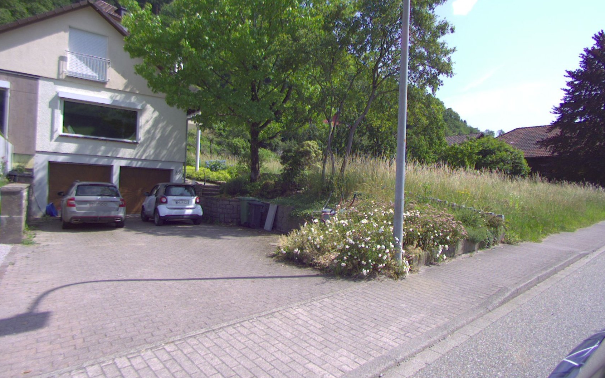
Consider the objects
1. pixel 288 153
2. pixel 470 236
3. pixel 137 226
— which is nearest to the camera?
pixel 470 236

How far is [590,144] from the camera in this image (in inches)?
1394

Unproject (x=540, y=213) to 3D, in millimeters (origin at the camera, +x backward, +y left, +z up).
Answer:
(-11465, -7461, -728)

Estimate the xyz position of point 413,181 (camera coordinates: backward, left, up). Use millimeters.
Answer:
(-10078, -3097, 216)

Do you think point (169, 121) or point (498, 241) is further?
point (169, 121)

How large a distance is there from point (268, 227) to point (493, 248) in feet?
22.7

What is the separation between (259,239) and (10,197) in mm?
5751

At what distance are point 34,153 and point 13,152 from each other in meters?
0.63

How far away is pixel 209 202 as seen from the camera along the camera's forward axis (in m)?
14.5

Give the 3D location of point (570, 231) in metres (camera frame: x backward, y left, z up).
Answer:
(-11.33, -8.28, -1.28)

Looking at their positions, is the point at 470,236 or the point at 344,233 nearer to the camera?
the point at 344,233

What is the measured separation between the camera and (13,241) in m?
7.73

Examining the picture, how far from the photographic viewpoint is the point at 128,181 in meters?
16.0

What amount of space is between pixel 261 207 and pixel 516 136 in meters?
47.7

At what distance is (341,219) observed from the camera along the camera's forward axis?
7521 mm

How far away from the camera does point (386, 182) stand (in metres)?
11.2

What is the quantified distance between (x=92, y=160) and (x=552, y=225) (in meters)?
17.2

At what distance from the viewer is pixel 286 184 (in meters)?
14.4

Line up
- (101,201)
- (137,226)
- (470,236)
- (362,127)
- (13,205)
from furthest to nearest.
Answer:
(362,127)
(137,226)
(101,201)
(13,205)
(470,236)

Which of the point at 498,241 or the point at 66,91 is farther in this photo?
the point at 66,91

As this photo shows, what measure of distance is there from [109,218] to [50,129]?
633 centimetres

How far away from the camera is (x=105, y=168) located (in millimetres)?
15394

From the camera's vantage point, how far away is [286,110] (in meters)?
14.5
